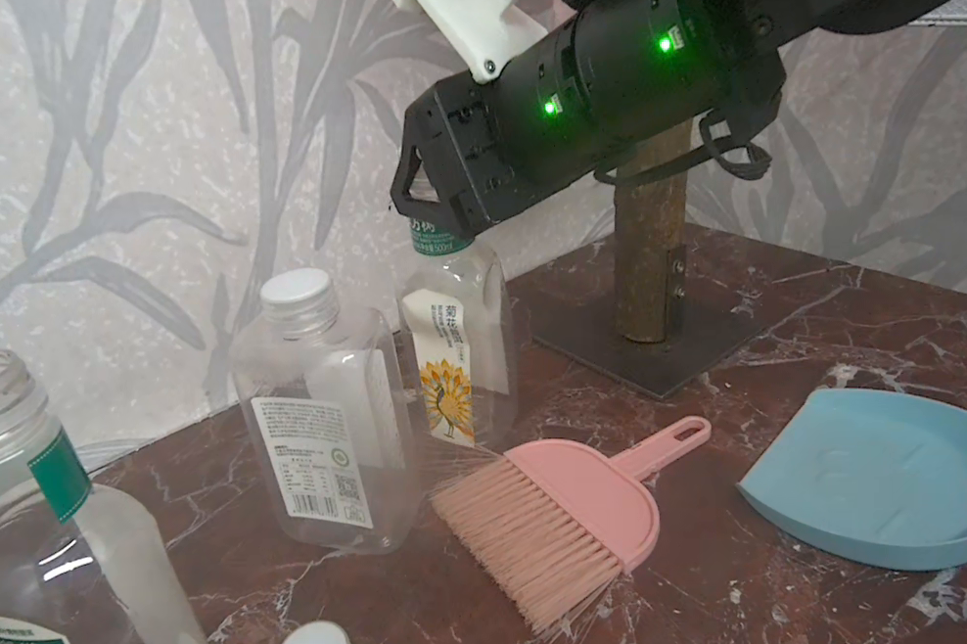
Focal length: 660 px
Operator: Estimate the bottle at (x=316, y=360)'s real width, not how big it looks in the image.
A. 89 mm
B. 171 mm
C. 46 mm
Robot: A
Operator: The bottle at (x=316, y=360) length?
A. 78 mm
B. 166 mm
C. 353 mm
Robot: B
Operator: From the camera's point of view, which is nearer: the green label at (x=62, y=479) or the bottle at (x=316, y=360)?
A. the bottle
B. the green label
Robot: B
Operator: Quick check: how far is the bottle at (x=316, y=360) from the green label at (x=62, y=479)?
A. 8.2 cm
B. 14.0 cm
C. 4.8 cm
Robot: B
